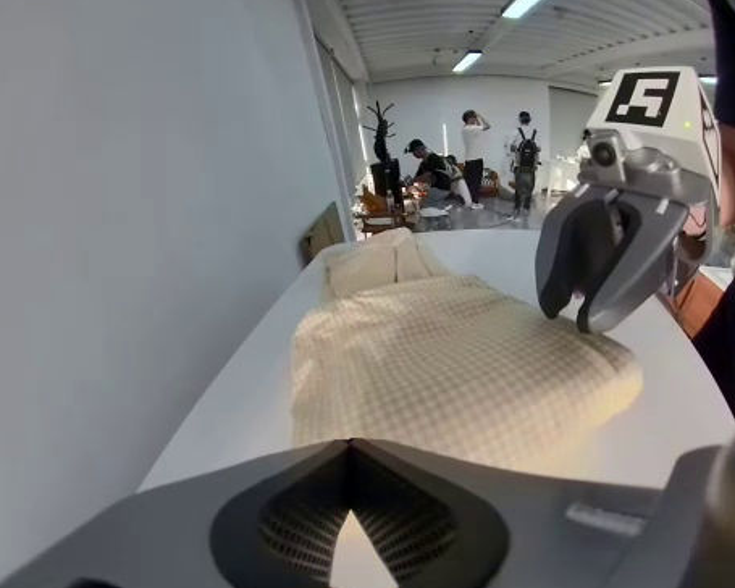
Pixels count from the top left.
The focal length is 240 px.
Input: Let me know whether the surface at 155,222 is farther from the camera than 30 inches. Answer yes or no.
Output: no
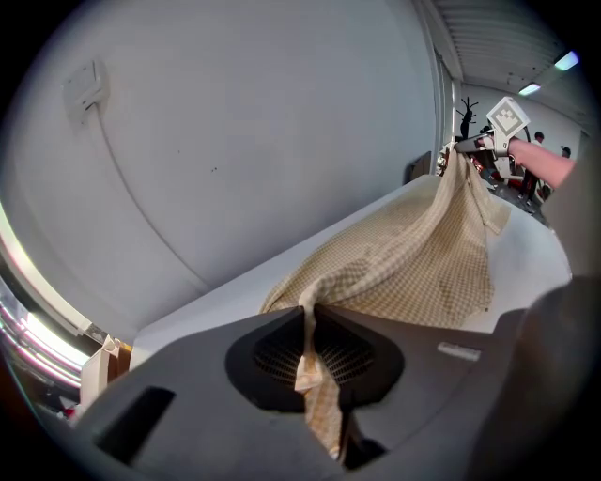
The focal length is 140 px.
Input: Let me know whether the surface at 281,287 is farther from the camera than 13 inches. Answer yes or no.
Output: no
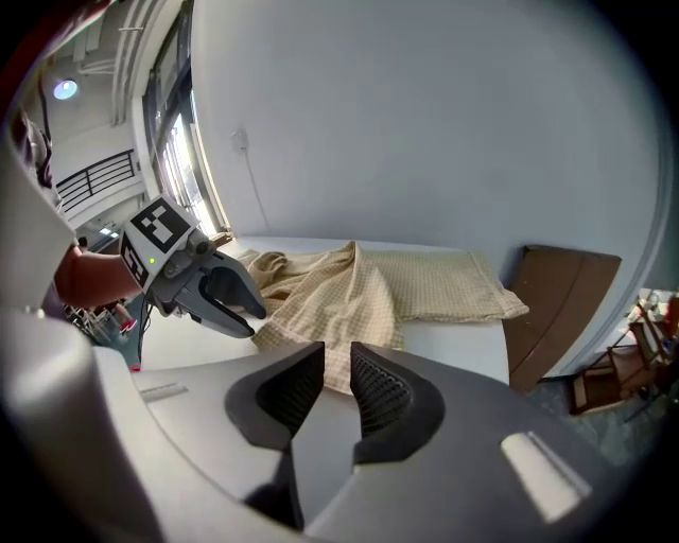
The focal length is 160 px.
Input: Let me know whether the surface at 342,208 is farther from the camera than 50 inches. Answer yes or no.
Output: no
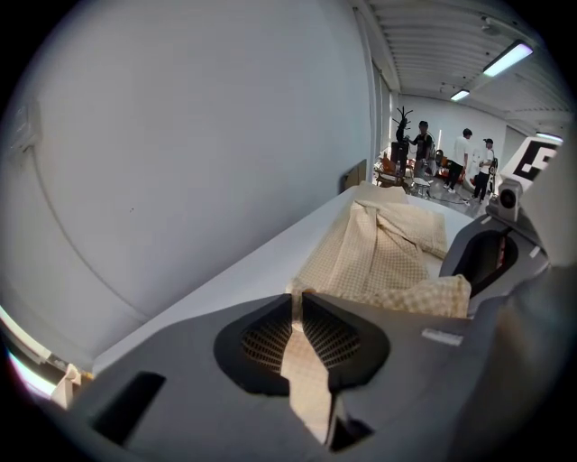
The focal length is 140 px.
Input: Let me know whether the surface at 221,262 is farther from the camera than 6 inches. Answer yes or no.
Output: yes
